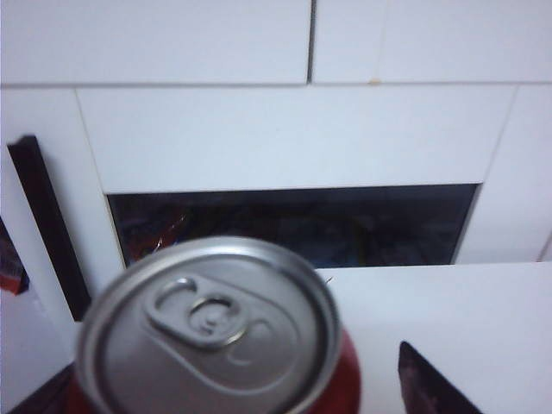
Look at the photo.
From the fingertips, the distance to the handle near (26, 154) comes to 19.6 centimeters.
